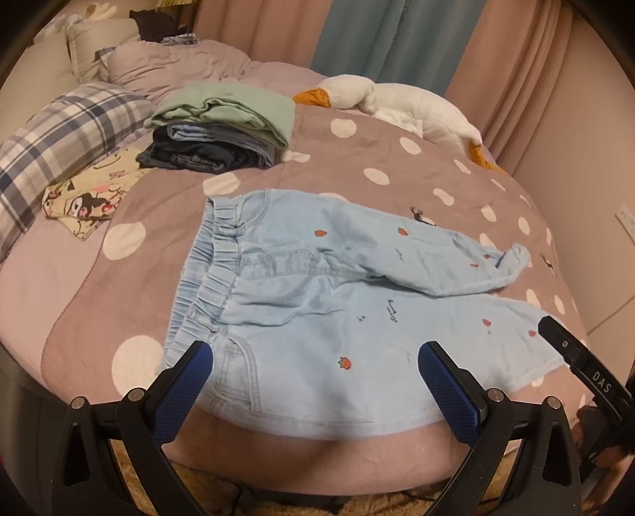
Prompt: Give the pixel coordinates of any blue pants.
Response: [318, 294]

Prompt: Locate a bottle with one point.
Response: No bottle visible.

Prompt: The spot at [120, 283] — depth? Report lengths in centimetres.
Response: 22.2 cm.

